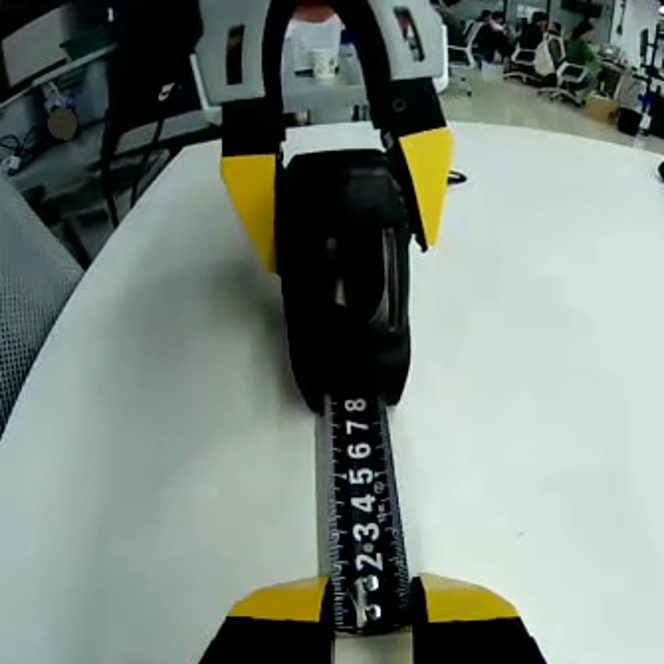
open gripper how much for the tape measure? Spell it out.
Two centimetres.
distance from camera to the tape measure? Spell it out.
Twelve centimetres.
